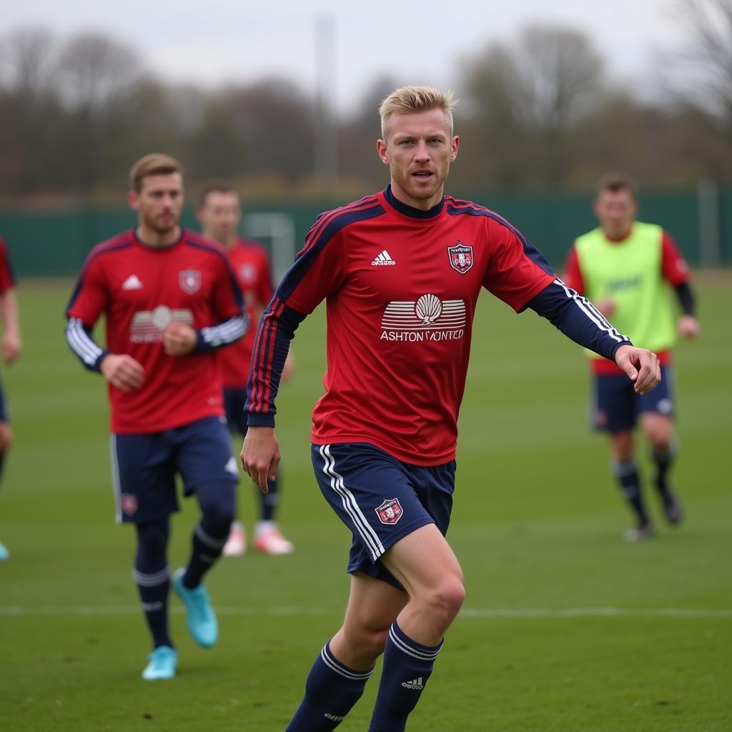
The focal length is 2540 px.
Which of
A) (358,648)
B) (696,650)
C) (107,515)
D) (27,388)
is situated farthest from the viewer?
(27,388)

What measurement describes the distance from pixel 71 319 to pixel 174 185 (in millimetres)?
867

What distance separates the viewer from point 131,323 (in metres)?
13.0

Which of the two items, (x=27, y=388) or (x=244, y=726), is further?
(x=27, y=388)

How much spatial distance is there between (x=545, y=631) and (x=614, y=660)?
1.35 m

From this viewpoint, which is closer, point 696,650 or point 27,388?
point 696,650

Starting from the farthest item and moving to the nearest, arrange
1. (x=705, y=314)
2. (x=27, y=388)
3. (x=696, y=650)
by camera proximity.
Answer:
(x=705, y=314) → (x=27, y=388) → (x=696, y=650)

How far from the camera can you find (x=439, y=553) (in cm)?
817

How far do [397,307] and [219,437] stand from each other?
168 inches

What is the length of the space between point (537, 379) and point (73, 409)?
8739 mm

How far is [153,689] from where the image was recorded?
38.7ft

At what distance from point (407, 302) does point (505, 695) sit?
292 centimetres

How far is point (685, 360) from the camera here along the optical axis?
151 feet

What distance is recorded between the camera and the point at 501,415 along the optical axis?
3422cm

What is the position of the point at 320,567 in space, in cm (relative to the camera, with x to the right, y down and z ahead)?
(-32, 141, 1767)

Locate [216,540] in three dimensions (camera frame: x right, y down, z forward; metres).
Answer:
(-0.75, 0.87, 12.74)

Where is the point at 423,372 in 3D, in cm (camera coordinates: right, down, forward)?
(20, 2, 887)

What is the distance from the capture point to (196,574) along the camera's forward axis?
1303 cm

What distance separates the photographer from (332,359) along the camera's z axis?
905 cm

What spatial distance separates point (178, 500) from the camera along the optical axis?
504 inches

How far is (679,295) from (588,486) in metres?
4.72

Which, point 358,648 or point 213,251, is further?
point 213,251

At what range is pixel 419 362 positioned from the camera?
29.0ft
